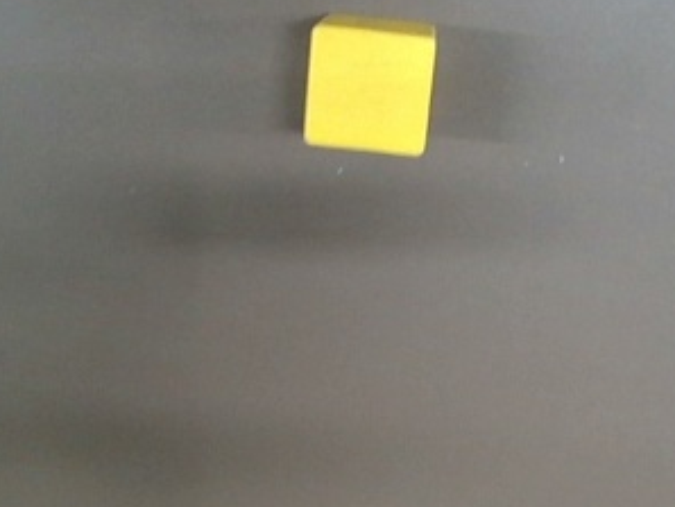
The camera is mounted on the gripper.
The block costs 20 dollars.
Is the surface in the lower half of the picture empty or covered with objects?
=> Empty
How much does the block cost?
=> 20 dollars
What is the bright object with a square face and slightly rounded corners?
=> It is a yellow block.
Quick sanity check: the block seen at <372, 87> more than 30 in out from the camera?
=> no
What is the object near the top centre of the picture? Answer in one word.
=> Block
